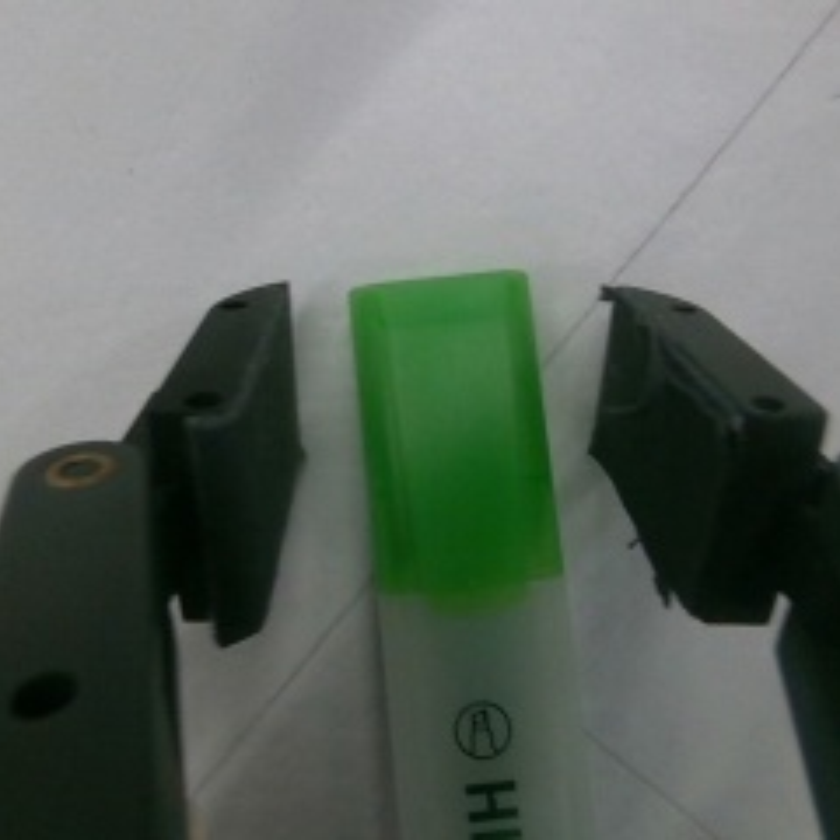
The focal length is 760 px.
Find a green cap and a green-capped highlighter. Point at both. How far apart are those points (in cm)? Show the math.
Green cap: at (442, 330), depth ≈ 9.5 cm
Green-capped highlighter: at (474, 600), depth ≈ 9.3 cm
Difference across the image ≈ 3.3 cm
Depth difference = 9.5 - 9.3 = 0.2 cm
Total distance = sqrt(difference across the image^2 + depth difference^2) = sqrt(3.3^2 + 0.2^2) = 3.3 cm
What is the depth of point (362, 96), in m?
0.111
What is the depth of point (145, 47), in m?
0.111
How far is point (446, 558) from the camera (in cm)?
9.3
